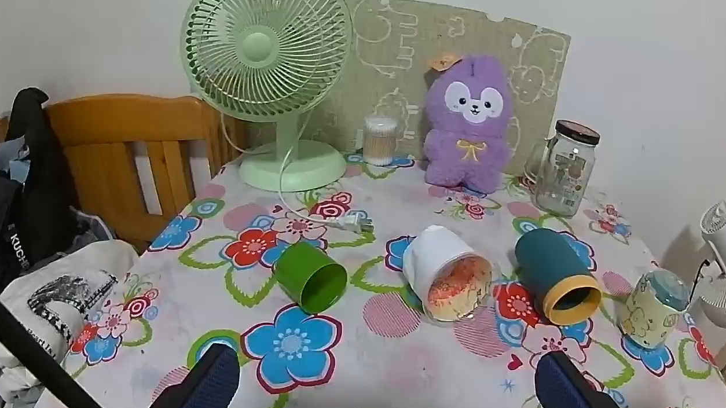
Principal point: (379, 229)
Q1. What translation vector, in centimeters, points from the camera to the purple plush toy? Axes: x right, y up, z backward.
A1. (12.8, 20.7, -50.1)

